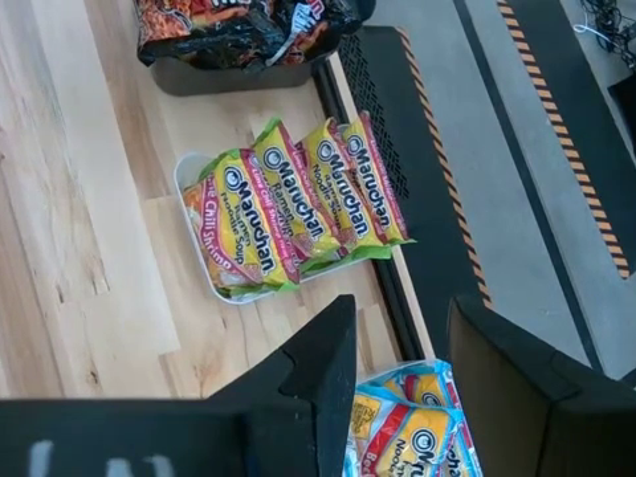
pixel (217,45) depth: 42.8 cm.
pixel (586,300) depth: 171.5 cm.
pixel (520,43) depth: 191.3 cm.
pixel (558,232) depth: 175.3 cm.
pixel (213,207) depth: 39.1 cm.
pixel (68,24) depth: 44.9 cm.
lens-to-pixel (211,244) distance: 38.4 cm.
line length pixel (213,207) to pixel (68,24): 24.7 cm.
